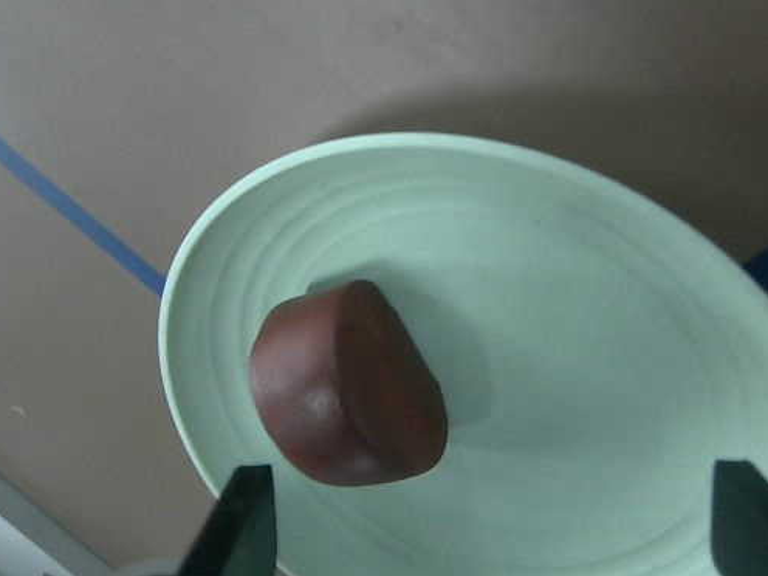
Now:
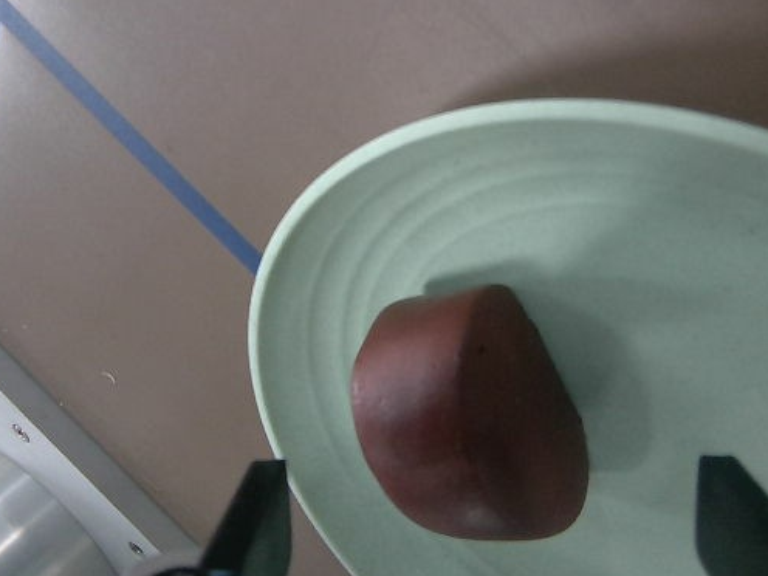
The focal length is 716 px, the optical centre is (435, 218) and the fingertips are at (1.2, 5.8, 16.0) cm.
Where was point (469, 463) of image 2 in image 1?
[350, 421]
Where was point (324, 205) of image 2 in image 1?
[216, 228]
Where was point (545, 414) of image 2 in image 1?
[407, 376]
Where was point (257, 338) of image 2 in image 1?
[167, 347]
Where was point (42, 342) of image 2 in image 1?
out of view
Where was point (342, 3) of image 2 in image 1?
[224, 67]
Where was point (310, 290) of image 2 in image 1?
[210, 301]
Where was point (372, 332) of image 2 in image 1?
[263, 327]
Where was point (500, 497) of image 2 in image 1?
[376, 443]
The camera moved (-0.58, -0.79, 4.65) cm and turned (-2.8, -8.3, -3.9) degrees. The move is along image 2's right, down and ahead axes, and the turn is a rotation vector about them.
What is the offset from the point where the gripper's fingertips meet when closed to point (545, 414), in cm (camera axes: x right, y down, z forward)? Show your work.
Match in image 1: (407, 376)
Lens distortion: small
Corrected for the turn = (407, 376) rotated by (2.8, 8.3, 3.9) degrees = (501, 341)
Parallax in y = 341 - 414 = -73 px
Pixels from centre = 341 - 218 = 123 px
Depth = (focal length * move down - pixels from centre * move ahead) / parallax = (716 * (-0.79) - 123 * 4.65) / (-73) = (-565.64 - 571.95) / (-73) = -1137.59 / (-73) = 15.6 cm
Right of the camera = (x - centre x) * depth / focal length = (545 - 435) * 15.6 / 716 = 2.4 cm
Down from the camera = (y - centre y) * depth / focal length = (414 - 218) * 15.6 / 716 = 4.3 cm
From the fingertips = (right, down, depth) - fingertips = (2.4, 4.3, 15.6) - (1.2, 5.8, 16.0) = (1.2, -1.5, -0.4) cm
Between the fingers? maybe
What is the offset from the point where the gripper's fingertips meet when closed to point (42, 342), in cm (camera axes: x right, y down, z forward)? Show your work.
Match in image 1: out of view, so can't triangulate
Depth by eye ~ 31.4 cm
Right of the camera = (x - centre x) * depth / focal length = (42 - 435) * 31.4 / 716 = -17.2 cm
Down from the camera = (y - centre y) * depth / focal length = (342 - 218) * 31.4 / 716 = 5.4 cm
From the fingertips = (right, down, depth) - fingertips = (-17.2, 5.4, 31.4) - (1.2, 5.8, 16.0) = (-18.4, -0.4, 15.4) cm
Between the fingers? no
